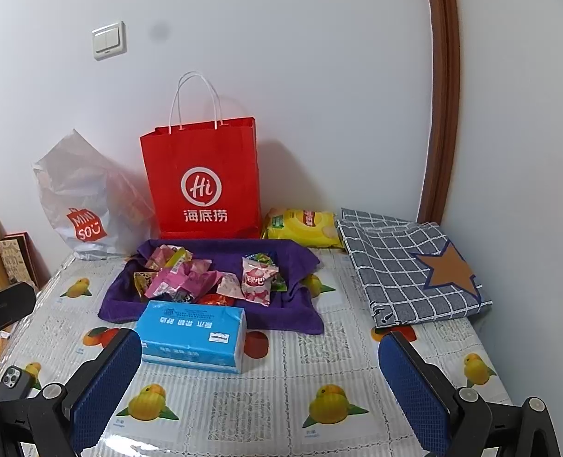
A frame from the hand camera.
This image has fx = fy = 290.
(1) What depth would a depth sensor at the camera report for the point at 350,132? A rough figure will do.
Solution: 0.64 m
(2) In the actual world, the point at 423,250 is how far from the point at 176,314? A rough figure will do.
Solution: 0.52 m
(3) If I'm looking through this camera, how far away is the point at 176,314? A rough figure will do.
Solution: 0.37 m
(4) How much is the distance from the point at 393,224 to the point at 385,418? A rough figure will do.
Solution: 0.49 m
(5) How much distance separates the camera from the point at 290,265? A rough figure will do.
Solution: 0.53 m
(6) Camera-to-point at 393,224 range? A rough figure will do.
Solution: 0.68 m
(7) Looking at this photo, is the point at 336,251 or the point at 385,418 farther from where the picture was taken?
Solution: the point at 336,251
(8) How much distance separates the camera from the point at 423,250? A rough figure will do.
Solution: 0.58 m
